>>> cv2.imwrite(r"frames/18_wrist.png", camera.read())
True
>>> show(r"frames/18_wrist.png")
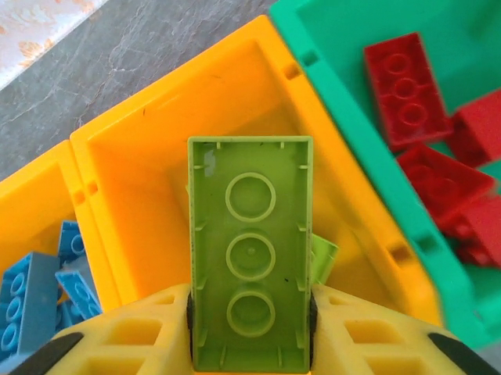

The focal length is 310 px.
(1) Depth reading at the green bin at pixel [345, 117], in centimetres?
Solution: 12.5 centimeters
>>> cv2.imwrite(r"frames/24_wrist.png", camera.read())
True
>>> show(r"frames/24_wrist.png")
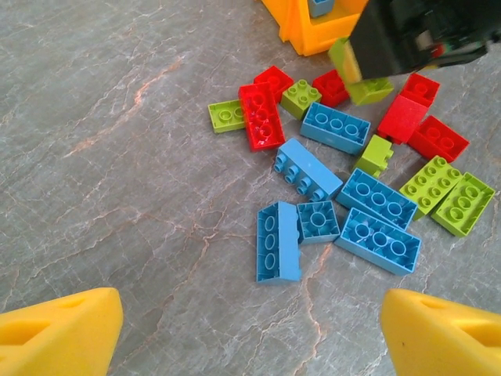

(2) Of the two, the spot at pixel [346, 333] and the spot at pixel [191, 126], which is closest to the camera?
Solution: the spot at pixel [346, 333]
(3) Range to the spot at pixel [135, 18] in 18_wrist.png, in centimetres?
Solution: 26.4 centimeters
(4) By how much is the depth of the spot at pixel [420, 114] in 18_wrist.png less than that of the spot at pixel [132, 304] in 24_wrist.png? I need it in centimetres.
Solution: 8.3 centimeters
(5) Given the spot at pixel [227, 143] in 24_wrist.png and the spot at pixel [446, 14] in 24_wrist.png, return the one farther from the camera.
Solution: the spot at pixel [227, 143] in 24_wrist.png
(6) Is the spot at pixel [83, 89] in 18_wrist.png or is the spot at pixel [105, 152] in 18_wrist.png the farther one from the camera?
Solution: the spot at pixel [83, 89] in 18_wrist.png
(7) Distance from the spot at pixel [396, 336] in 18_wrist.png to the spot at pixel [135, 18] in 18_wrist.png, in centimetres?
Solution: 29.8 centimeters
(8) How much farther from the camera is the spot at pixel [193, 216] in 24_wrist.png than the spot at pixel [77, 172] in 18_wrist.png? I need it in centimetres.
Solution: 12.8 centimeters
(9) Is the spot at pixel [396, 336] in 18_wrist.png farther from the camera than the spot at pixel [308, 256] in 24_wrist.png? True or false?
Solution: false
